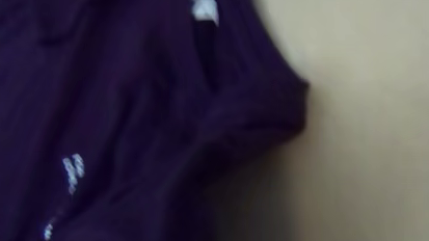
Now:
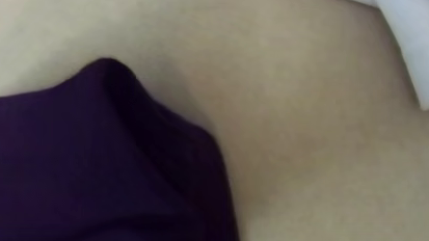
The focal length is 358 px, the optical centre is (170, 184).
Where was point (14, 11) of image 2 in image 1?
out of view
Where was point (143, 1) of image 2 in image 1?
out of view
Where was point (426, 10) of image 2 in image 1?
out of view
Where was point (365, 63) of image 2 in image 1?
out of view
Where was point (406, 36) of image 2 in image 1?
out of view
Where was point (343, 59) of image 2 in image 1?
out of view
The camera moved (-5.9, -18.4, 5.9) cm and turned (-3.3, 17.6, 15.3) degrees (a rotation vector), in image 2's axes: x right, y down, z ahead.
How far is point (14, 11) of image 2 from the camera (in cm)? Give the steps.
Same point in image 1: out of view, so can't triangulate
Depth ≈ 16.0 cm
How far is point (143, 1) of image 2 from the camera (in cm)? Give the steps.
Same point in image 1: out of view, so can't triangulate
Depth ≈ 14.4 cm
